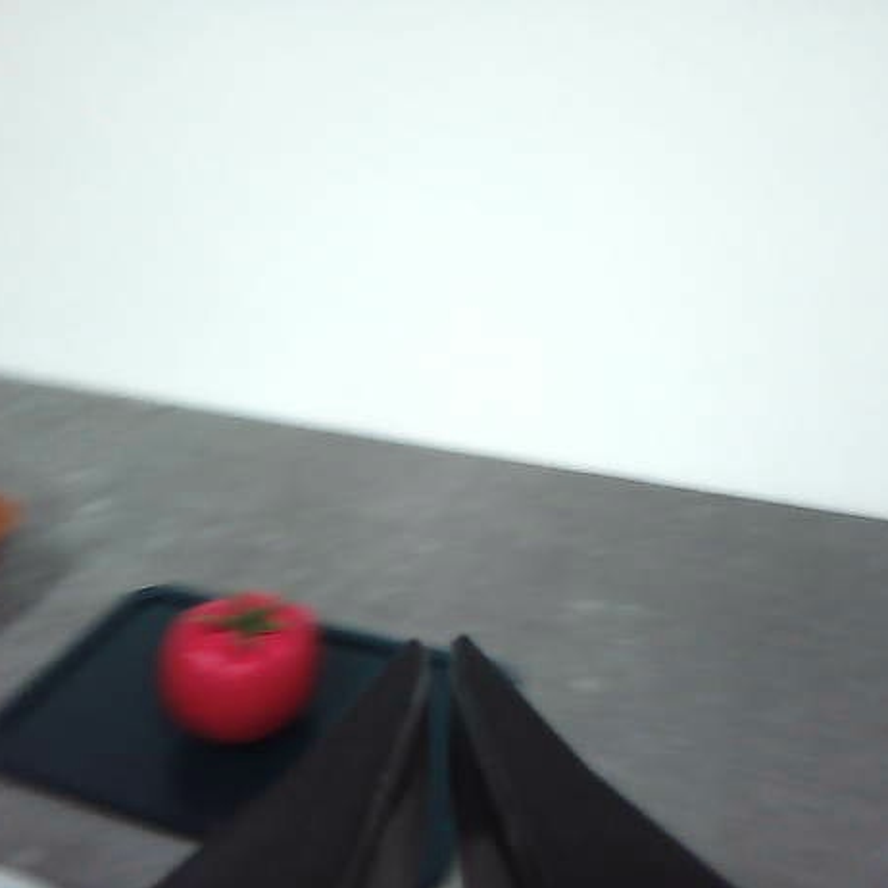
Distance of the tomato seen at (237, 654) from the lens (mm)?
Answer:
439
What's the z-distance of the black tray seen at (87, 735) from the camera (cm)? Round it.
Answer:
47
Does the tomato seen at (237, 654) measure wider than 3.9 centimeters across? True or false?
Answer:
true
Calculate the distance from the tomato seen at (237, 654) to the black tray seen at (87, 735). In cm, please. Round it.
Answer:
11
